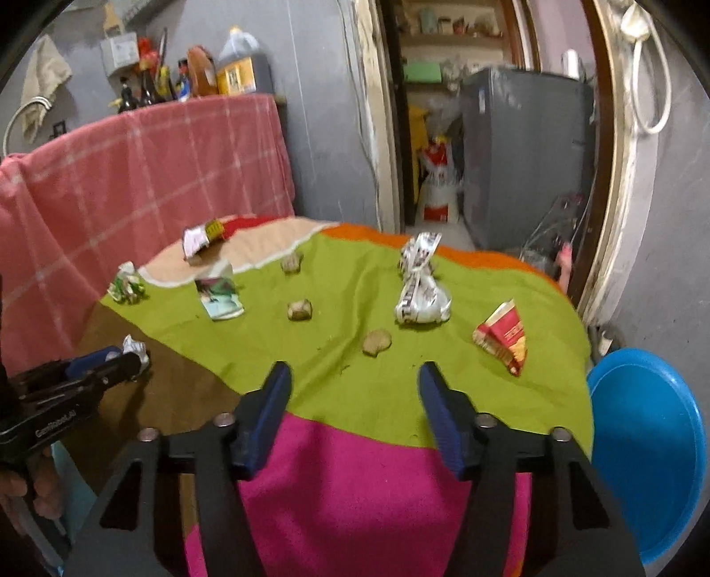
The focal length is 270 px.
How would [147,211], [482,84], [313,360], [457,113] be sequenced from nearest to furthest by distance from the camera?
[313,360]
[147,211]
[482,84]
[457,113]

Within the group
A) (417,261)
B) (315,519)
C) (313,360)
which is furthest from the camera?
(417,261)

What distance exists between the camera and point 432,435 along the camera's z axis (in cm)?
14.0

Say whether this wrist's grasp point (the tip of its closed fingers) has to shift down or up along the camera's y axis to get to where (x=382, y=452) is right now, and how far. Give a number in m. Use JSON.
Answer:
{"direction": "down", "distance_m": 0.051}

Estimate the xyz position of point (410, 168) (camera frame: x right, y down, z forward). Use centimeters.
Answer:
(32.1, -70.1, 135.9)

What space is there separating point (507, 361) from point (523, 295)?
3.81 inches

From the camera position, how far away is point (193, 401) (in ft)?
0.498

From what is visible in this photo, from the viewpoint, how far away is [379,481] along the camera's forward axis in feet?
0.392

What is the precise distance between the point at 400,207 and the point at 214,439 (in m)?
0.764

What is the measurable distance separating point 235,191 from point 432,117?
137.0 cm

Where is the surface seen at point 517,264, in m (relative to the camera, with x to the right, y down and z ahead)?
(0.193, -0.037, 0.276)

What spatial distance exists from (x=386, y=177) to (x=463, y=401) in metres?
0.648

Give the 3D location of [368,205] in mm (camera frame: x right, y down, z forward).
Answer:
(43, -238, 687)

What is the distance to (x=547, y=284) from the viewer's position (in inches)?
9.65

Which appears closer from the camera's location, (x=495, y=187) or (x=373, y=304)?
(x=373, y=304)

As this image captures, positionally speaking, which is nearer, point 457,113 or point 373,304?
point 373,304

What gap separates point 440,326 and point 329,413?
0.112 meters

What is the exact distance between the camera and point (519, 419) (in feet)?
0.437

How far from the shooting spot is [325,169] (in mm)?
647

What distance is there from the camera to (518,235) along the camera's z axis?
93.4cm

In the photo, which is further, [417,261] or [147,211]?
[147,211]

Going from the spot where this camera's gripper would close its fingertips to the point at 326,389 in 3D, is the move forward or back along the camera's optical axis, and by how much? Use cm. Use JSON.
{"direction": "forward", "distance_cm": 4.4}

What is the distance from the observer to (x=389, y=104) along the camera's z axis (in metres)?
0.544

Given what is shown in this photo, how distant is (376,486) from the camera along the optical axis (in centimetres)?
11.7

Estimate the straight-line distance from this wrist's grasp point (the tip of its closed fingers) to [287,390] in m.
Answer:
0.036

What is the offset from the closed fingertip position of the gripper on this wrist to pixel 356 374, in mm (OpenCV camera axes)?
(2, 18, 55)

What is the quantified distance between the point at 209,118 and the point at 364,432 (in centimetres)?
48.1
